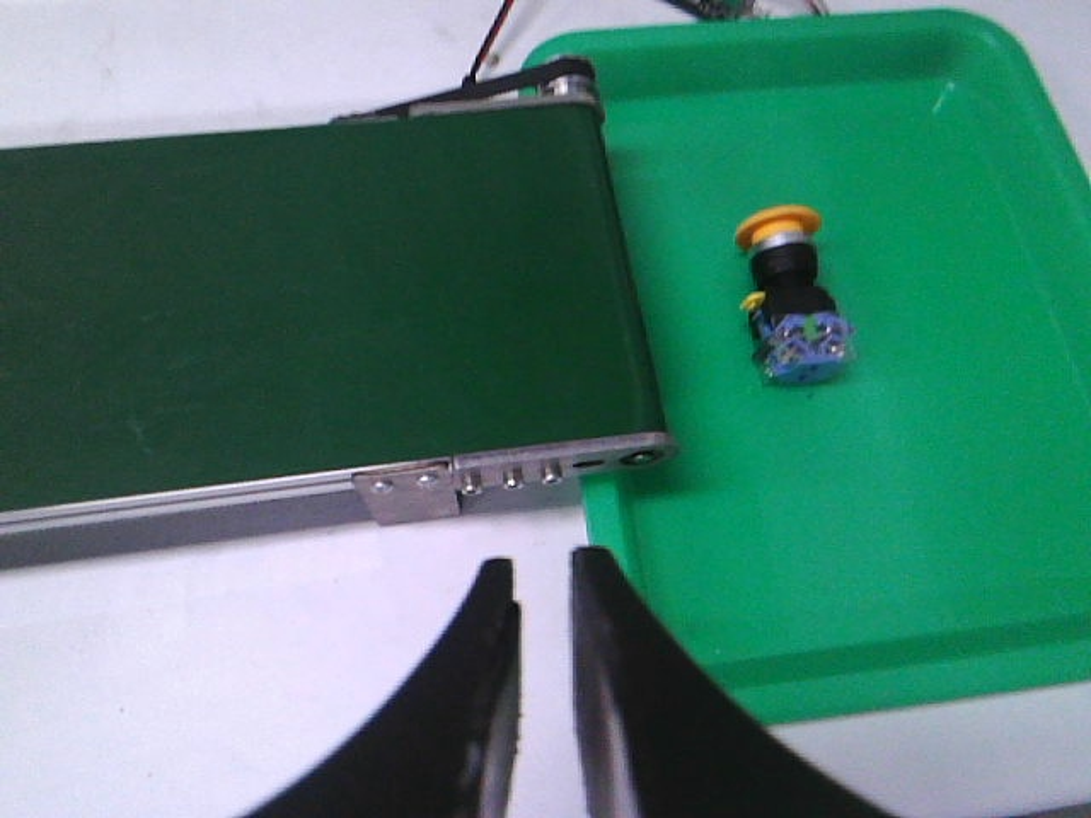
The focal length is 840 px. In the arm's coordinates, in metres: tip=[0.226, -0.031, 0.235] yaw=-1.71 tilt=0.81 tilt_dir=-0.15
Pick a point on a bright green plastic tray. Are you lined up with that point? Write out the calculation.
Bright green plastic tray: pixel (865, 541)
Going straight down, the gripper lands at: (561, 619)
Offset right in the picture ≈ 0.128 m
Offset up in the picture ≈ 0.071 m
Picture right, in the arm's axes = (cos(yaw), sin(yaw)) = (cos(-1.71), sin(-1.71)) = (-0.139, -0.990)
Picture up, in the arm's axes = (-sin(yaw), cos(yaw)) = (0.990, -0.139)
Move = offset right * picture right + offset up * picture up = 0.128 * (-0.139, -0.990) + 0.071 * (0.990, -0.139) = (0.052, -0.137) m
Goal = tip + move = (0.226, -0.031) + (0.052, -0.137) = (0.278, -0.168) m
Distance to move = sqrt(0.052^2 + (-0.137)^2) = 0.147 m
Lined up (within 0.02 m)? 0.147 >= 0.02, so no
